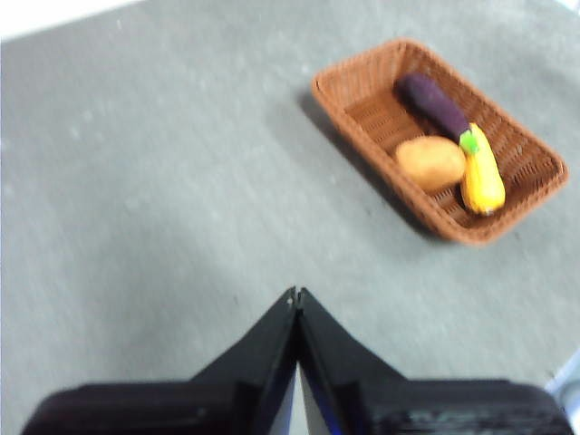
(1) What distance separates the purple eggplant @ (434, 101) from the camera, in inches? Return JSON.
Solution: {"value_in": 21.5}
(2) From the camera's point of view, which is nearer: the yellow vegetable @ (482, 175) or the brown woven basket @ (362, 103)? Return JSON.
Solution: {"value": "yellow vegetable"}
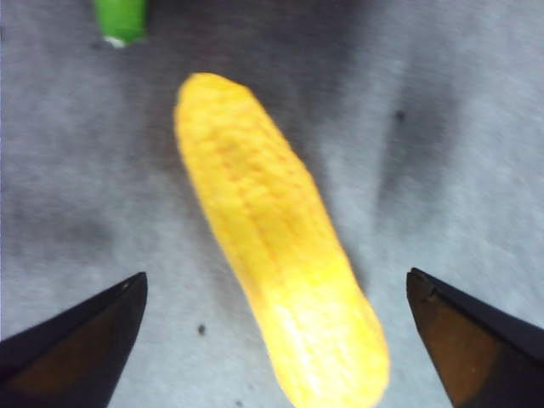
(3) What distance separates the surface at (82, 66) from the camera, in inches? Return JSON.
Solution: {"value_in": 5.2}
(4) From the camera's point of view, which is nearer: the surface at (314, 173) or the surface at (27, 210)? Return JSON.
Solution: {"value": "surface at (27, 210)"}
